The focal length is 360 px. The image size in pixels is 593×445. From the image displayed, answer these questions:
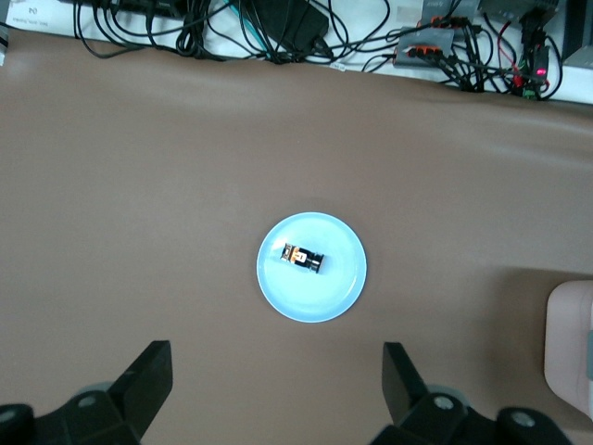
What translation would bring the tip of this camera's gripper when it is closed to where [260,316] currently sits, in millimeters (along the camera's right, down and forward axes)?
(-56, 93, 456)

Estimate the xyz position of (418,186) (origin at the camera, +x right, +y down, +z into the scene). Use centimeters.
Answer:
(21.1, -7.0, 63.6)

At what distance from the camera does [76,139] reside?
658 millimetres

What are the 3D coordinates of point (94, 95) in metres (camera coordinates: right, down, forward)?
(-0.385, -0.244, 0.666)

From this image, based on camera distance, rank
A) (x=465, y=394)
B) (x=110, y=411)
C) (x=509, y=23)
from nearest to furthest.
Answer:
(x=110, y=411) < (x=465, y=394) < (x=509, y=23)

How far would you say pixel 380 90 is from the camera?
0.66m

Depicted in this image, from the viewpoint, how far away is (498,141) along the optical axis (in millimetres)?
641

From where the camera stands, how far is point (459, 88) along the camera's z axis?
65.3 centimetres

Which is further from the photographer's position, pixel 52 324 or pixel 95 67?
pixel 95 67

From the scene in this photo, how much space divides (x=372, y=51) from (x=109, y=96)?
498 mm

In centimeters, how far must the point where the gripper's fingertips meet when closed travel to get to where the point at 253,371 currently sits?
48.9

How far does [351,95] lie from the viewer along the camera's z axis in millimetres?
655

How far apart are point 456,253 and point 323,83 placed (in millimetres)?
386

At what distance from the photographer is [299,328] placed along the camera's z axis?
617mm

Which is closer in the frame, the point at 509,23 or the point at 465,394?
the point at 465,394

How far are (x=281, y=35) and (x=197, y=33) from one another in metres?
0.16

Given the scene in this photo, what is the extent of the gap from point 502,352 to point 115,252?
69.5 centimetres

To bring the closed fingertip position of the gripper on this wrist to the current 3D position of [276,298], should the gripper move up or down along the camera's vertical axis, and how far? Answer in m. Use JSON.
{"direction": "down", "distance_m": 0.061}

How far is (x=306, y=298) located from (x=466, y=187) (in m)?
0.34

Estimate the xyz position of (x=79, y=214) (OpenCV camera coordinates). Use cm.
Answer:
(-39.8, -2.1, 64.4)

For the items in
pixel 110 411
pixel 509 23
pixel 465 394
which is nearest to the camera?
pixel 110 411

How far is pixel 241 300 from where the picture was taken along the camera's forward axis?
0.62m

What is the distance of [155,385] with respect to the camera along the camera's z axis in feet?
0.44

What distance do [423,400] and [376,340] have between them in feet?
1.75

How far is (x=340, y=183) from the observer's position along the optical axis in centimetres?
64.0

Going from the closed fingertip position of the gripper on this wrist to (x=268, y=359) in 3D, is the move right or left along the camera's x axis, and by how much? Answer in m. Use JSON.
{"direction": "left", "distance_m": 0.043}

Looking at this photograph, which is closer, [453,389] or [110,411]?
[110,411]
